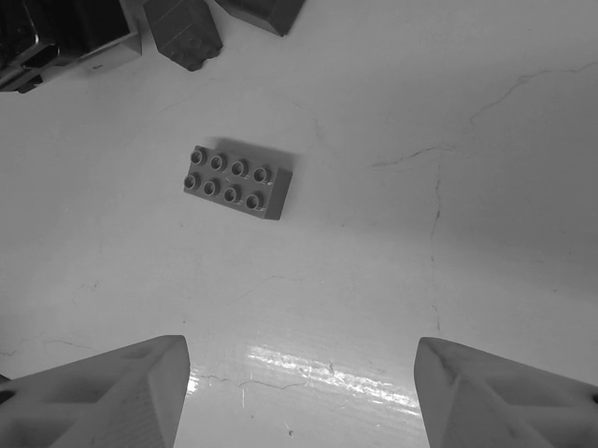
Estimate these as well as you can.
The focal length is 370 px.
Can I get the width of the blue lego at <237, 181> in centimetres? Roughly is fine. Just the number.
3
